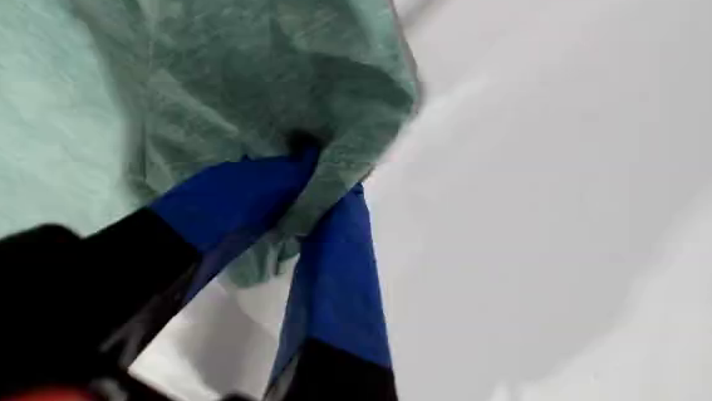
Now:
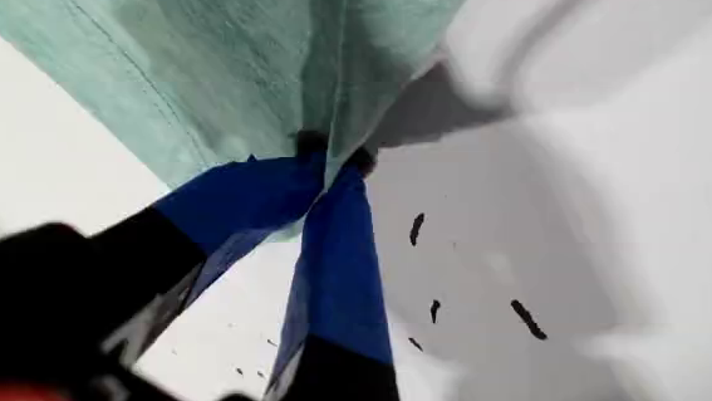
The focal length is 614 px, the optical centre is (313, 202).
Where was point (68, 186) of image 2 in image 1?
out of view
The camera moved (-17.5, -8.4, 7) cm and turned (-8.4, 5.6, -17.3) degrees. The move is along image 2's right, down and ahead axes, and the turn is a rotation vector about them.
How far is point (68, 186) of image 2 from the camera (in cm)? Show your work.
In image 1: out of view, so can't triangulate
Depth by eye ≈ 20.4 cm
